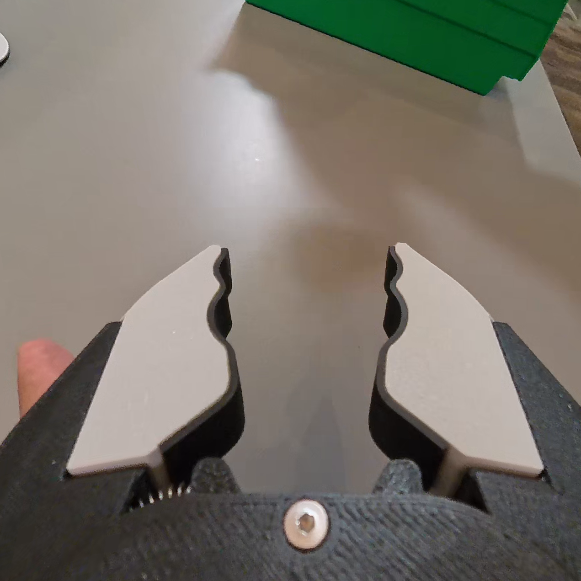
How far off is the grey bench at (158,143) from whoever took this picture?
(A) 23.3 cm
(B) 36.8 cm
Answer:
(A) 23.3 cm
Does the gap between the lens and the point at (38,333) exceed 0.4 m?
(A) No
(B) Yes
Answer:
(A) No
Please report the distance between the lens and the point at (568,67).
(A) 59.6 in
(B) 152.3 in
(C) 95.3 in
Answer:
(C) 95.3 in
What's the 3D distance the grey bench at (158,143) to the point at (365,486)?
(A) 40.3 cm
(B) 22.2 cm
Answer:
(B) 22.2 cm
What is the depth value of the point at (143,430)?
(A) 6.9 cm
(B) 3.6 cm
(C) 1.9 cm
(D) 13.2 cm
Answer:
(A) 6.9 cm
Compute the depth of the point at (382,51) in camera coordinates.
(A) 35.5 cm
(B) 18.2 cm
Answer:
(A) 35.5 cm
